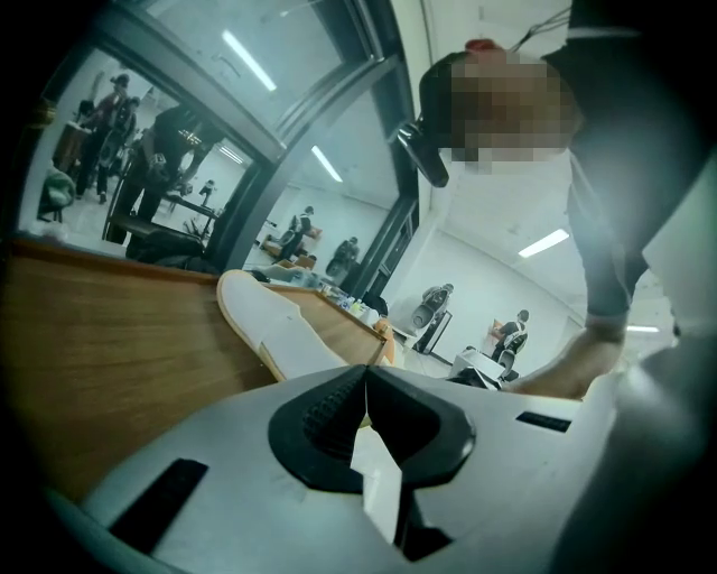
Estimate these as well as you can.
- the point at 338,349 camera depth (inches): 12.0
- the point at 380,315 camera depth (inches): 95.1
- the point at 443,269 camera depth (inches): 138.3
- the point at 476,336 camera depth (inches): 126.2
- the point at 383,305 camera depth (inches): 97.9
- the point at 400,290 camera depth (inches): 126.3
